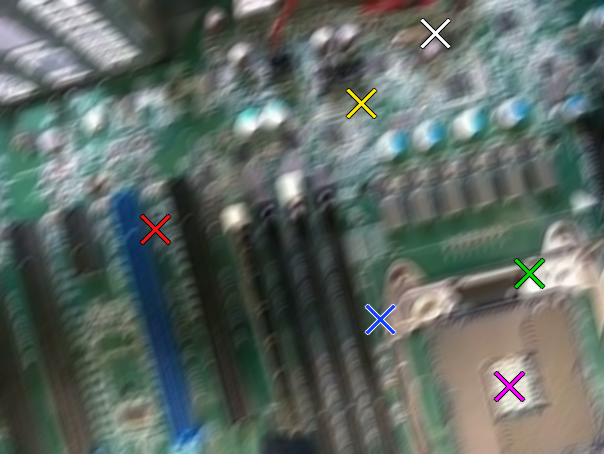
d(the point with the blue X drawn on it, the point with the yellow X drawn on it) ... 7.7 cm
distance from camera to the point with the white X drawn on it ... 21.1 cm
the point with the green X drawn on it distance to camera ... 21.1 cm
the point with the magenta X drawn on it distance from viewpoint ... 21.2 cm
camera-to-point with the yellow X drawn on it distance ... 21.2 cm
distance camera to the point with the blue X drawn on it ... 21.1 cm
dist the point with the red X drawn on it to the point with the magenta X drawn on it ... 13.9 cm
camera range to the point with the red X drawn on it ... 21.3 cm
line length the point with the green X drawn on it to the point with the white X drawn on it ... 9.0 cm
